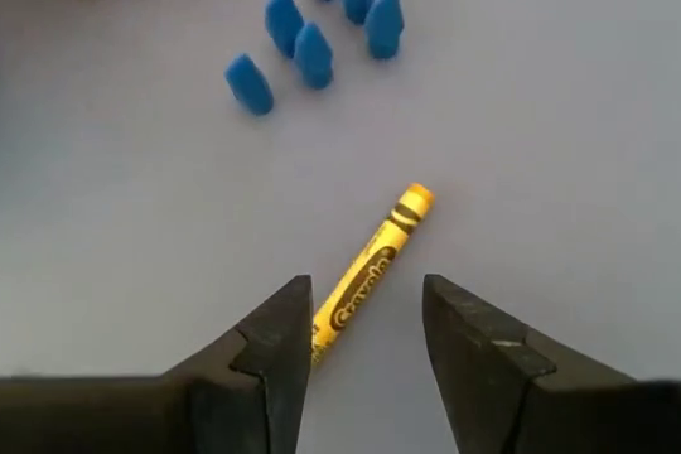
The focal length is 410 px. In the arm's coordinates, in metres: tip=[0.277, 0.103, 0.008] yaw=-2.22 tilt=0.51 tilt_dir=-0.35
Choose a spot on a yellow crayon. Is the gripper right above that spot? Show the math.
Yellow crayon: at (370, 274)
Going straight down, the gripper lands at: (377, 295)
Error right in the image ≈ -0.002 m
Error up in the image ≈ 0.006 m
Image right, in the arm's axes = (cos(yaw), sin(yaw)) = (cos(-2.22), sin(-2.22)) = (-0.605, -0.797)
Image up, in the arm's axes = (-sin(yaw), cos(yaw)) = (0.797, -0.605)
Move = error right · image right + error up · image up = -0.002 · (-0.605, -0.797) + 0.006 · (0.797, -0.605) = (0.006, -0.002) m
New position = tip + move = (0.277, 0.103) + (0.006, -0.002) = (0.283, 0.101) m
Distance to move = √(0.006² + (-0.002)²) = 0.006 m
Lined up (within 0.02 m)? 0.006 < 0.02, so yes
